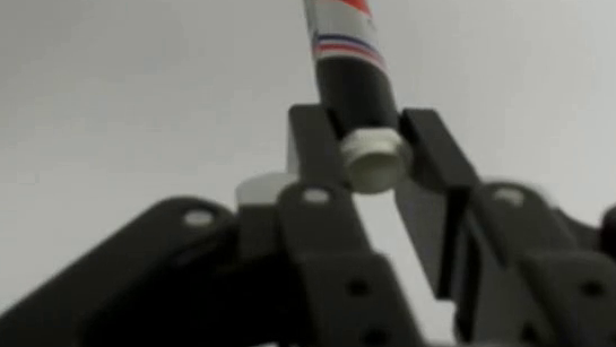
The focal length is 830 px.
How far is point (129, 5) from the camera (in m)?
0.376
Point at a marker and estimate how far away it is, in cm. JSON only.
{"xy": [354, 86], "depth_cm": 17.0}
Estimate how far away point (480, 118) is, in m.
0.400
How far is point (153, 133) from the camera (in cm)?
39.9
